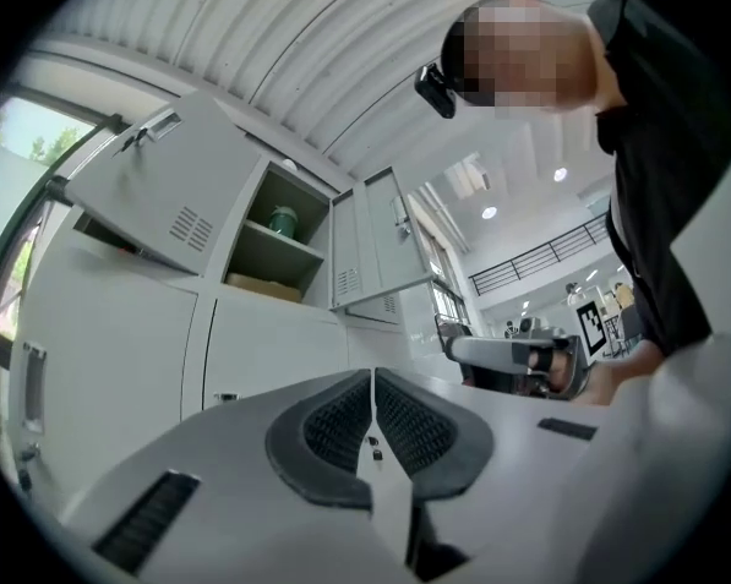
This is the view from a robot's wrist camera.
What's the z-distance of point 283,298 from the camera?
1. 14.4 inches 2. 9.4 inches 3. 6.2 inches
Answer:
1
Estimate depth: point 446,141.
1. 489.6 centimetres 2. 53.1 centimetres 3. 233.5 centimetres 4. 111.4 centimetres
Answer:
4
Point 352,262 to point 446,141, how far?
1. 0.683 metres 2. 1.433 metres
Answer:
2
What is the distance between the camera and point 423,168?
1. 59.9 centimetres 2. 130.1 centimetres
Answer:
2
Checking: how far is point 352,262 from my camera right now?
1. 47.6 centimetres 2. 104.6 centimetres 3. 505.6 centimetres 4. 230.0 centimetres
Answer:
1
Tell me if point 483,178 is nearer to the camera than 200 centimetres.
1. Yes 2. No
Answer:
2
